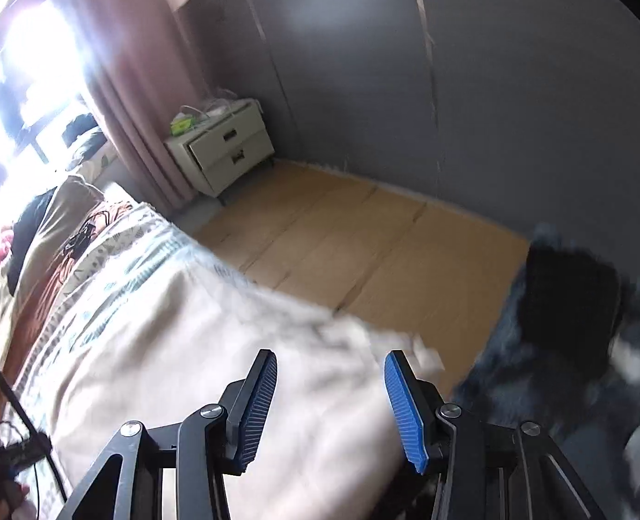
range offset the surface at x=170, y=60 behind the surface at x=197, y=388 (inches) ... 39.5
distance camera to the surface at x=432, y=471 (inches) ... 2.4
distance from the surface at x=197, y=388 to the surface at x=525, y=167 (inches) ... 43.1
